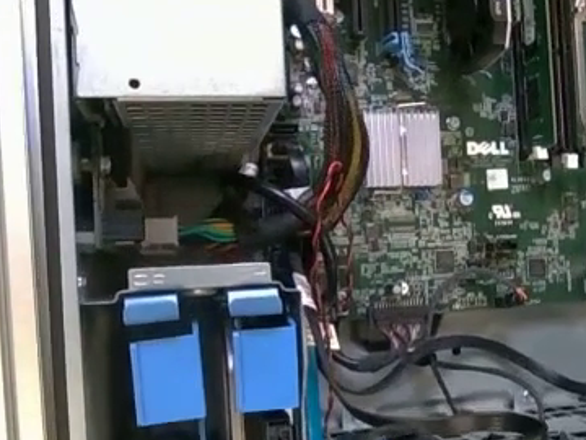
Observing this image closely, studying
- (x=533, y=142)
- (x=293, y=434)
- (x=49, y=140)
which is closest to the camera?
(x=49, y=140)

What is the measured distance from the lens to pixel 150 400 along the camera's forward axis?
7.72 inches

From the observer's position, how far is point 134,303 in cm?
19.5

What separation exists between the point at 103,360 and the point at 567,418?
0.819ft

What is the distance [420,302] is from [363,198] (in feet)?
0.22

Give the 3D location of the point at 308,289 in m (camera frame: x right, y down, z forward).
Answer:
(0.007, 0.031, 0.288)

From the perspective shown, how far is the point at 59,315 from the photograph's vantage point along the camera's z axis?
0.18 metres

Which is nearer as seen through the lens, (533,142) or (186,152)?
(186,152)

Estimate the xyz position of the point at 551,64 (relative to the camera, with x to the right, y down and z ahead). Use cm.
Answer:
(14.1, -8.5, 34.9)

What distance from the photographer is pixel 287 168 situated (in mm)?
332

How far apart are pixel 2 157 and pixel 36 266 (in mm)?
60

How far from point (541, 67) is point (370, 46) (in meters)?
0.10

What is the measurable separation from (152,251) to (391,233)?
0.496ft

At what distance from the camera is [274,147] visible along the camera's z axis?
0.34 m

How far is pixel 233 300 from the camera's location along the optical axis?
0.653ft

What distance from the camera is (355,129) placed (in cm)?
28.5

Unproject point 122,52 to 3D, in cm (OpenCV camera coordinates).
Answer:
(-5.0, -4.9, 19.5)

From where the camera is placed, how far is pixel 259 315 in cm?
20.6

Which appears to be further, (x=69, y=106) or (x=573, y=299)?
(x=573, y=299)

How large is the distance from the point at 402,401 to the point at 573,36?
0.24 metres

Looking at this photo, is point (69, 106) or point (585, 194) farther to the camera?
point (585, 194)

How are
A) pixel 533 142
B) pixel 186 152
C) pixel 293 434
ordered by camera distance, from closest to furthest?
pixel 293 434 < pixel 186 152 < pixel 533 142

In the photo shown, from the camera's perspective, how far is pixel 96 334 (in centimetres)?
20.8
